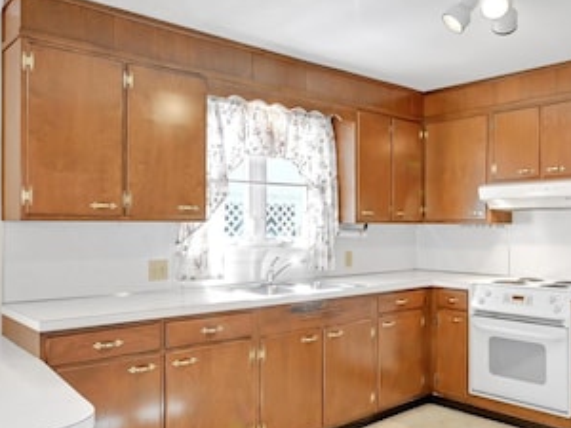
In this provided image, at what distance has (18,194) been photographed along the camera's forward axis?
120 inches

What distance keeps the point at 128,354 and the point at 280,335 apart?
0.88 m

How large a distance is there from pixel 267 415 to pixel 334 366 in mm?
545

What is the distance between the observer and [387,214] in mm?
4574

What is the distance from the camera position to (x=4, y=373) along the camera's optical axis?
7.72 ft

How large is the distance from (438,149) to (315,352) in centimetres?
204

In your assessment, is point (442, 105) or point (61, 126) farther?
point (442, 105)

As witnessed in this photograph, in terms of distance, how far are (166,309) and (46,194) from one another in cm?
78

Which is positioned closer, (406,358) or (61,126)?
(61,126)

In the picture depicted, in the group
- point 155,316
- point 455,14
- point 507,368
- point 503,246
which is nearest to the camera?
point 455,14

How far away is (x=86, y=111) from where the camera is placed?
3.18 m

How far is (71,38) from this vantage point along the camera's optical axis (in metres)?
3.13

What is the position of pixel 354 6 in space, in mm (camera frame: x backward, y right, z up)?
(-3009, 363, 1047)

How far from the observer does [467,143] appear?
176 inches

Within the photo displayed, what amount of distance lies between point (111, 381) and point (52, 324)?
381mm

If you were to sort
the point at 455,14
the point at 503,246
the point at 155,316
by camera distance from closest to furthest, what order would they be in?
the point at 455,14, the point at 155,316, the point at 503,246

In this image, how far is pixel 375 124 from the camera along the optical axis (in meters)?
4.52

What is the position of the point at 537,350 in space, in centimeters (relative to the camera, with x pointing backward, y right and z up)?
(-358, 160, -87)

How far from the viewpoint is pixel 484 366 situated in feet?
12.8

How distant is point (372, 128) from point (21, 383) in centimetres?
304

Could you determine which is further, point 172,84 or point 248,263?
point 248,263

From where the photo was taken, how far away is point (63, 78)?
10.2 feet

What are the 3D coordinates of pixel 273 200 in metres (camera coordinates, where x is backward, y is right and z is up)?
(-4.27, -0.06, 0.09)
